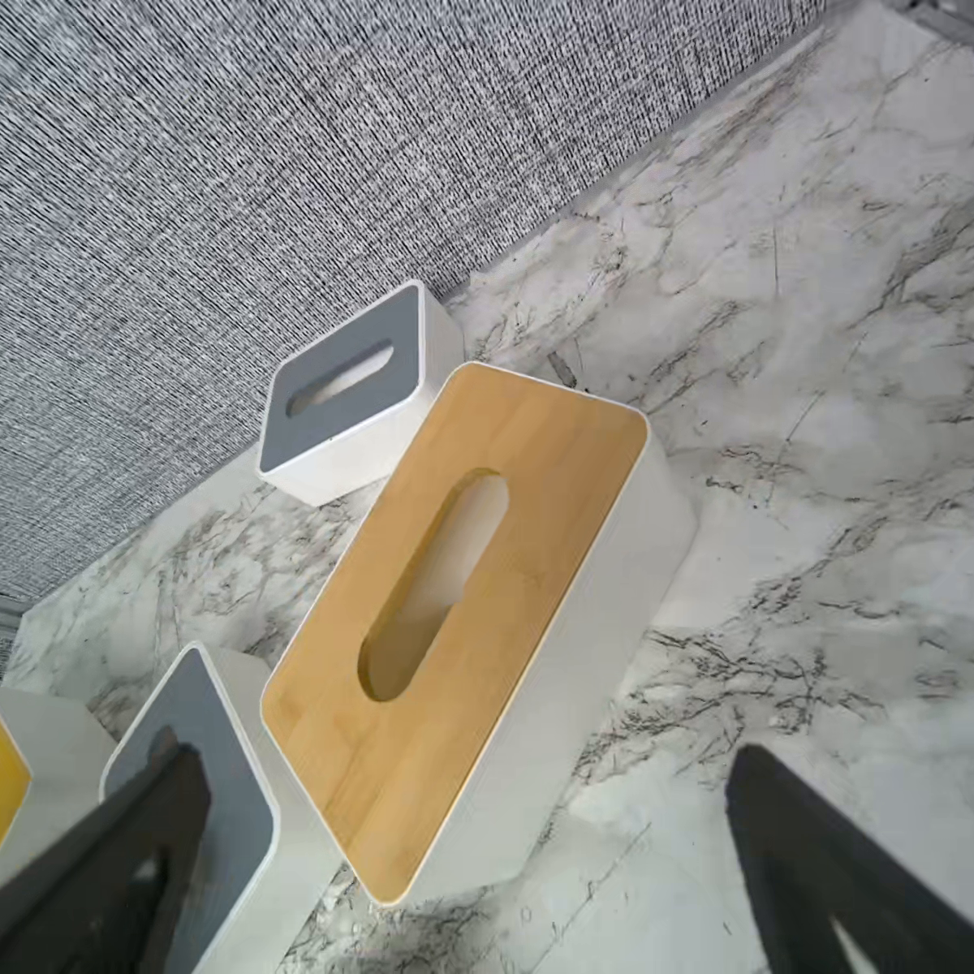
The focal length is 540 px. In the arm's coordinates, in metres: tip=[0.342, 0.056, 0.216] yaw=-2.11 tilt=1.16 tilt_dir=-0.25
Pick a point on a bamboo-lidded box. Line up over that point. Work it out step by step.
Bamboo-lidded box: at (449, 671)
Going straight down, the gripper lands at: (734, 842)
Error right in the picture ≈ -0.081 m
Error up in the picture ≈ 0.056 m
Picture right, in the arm's axes = (cos(yaw), sin(yaw)) = (cos(-2.11), sin(-2.11)) = (-0.513, -0.858)
Picture up, in the arm's axes = (-sin(yaw), cos(yaw)) = (0.858, -0.513)
Move = error right × picture right + error up × picture up = -0.081 × (-0.513, -0.858) + 0.056 × (0.858, -0.513) = (0.090, 0.041) m
New position = tip + move = (0.342, 0.056) + (0.090, 0.041) = (0.432, 0.097) m
Distance to move = √(0.090² + 0.041²) = 0.099 m
Lined up to begin with (within 0.02 m)? 0.099 ≥ 0.02, so no
